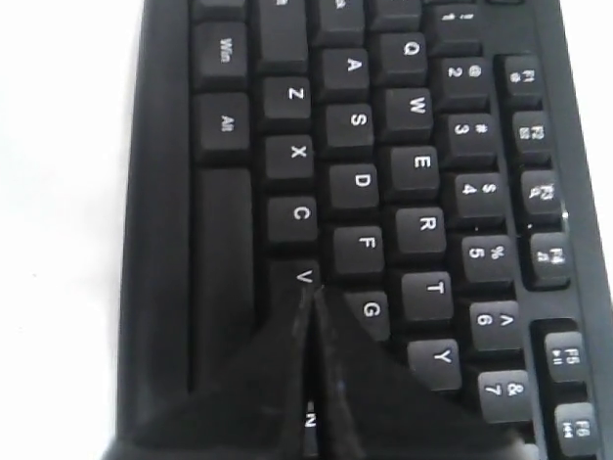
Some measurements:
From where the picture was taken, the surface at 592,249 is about 150 mm away.
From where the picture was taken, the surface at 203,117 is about 147 mm away.
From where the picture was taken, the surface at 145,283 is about 142 mm away.
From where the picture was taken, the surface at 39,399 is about 149 mm away.
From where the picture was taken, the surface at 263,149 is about 146 mm away.
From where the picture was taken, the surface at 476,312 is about 141 mm away.
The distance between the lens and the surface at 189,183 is 146 mm.
